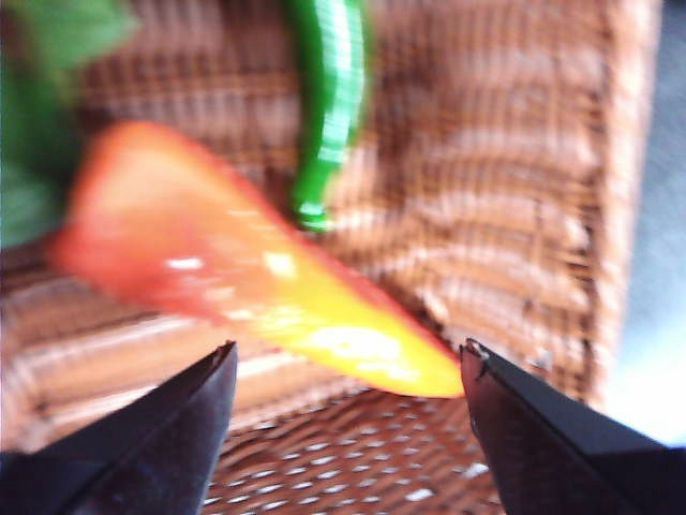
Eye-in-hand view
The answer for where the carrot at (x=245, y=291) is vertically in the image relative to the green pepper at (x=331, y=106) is down.
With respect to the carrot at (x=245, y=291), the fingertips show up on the right side of the frame.
